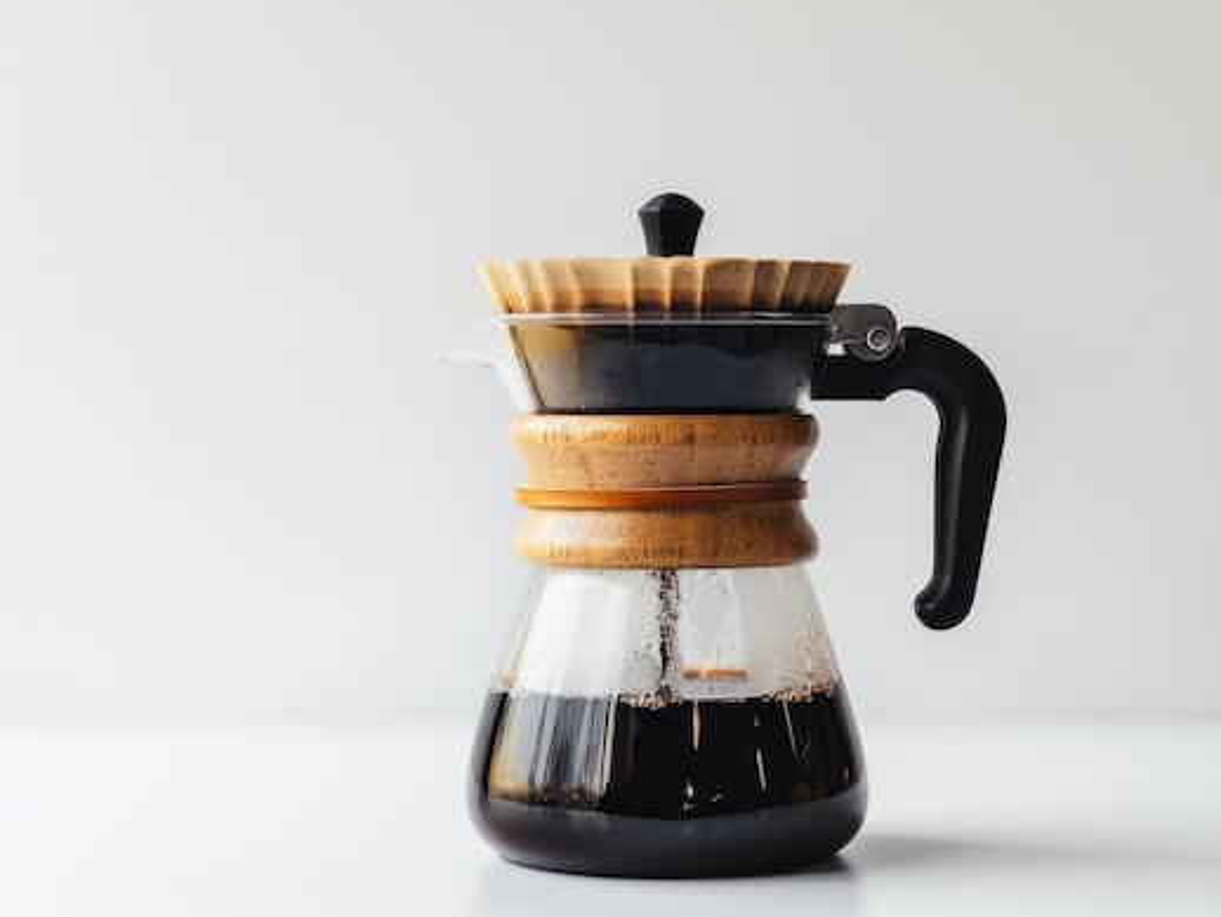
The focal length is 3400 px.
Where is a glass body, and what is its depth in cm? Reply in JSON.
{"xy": [665, 727], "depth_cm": 105.5}
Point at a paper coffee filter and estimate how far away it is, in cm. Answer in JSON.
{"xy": [665, 286], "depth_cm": 106.6}
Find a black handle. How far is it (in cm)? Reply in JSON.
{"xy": [955, 451], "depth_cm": 112.5}
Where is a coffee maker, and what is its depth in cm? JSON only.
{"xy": [691, 552], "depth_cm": 107.9}
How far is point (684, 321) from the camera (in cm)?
107.1
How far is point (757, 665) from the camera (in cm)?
107.4
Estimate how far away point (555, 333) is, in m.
1.082
